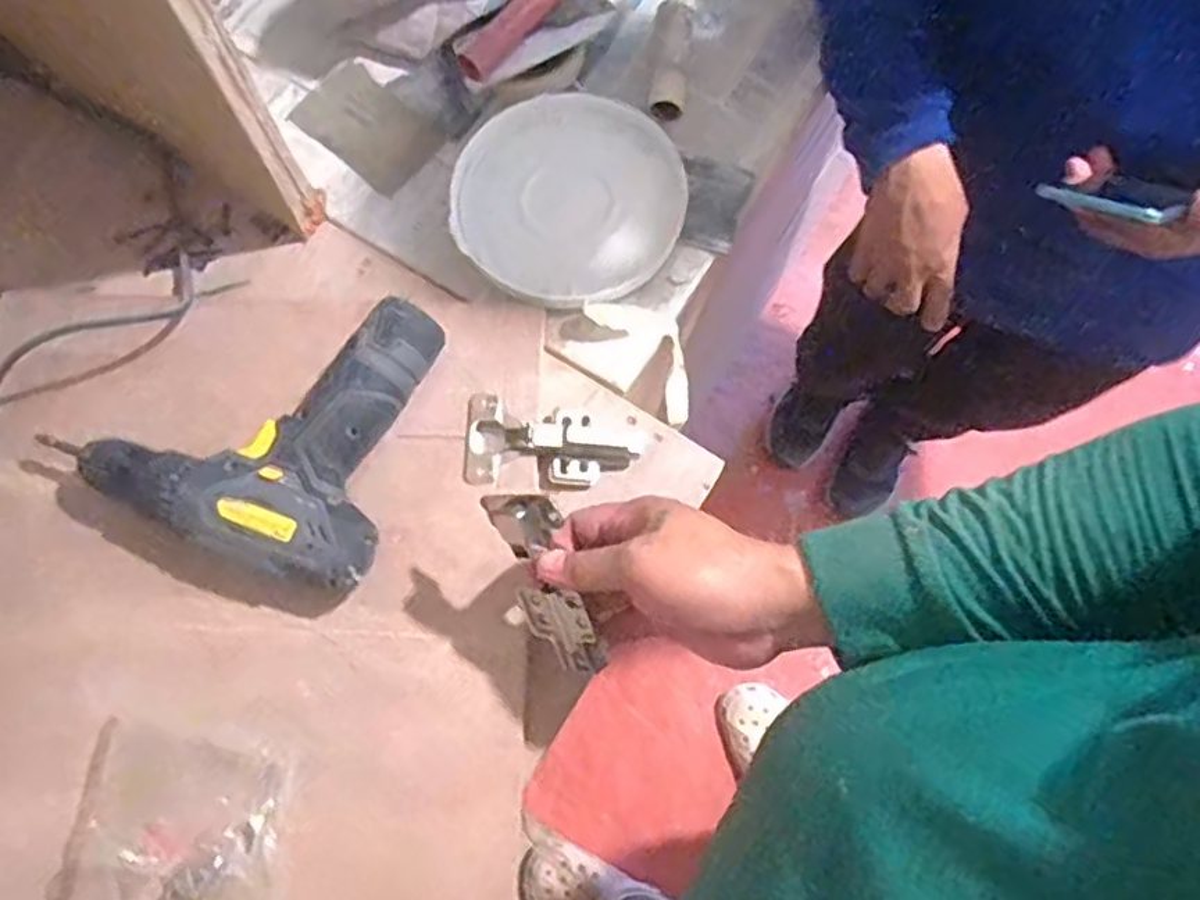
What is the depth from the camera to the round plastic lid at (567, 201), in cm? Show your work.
Edges: (447, 199), (688, 199)
Real span across the line of sight ≈ 17.9 cm
Span in the image = 688 - 447 = 241 px
Focal length ≈ 840 px
Distance from the camera = focal length * real span / span in the image = 840 * 17.9 / 241 = 62.4 cm
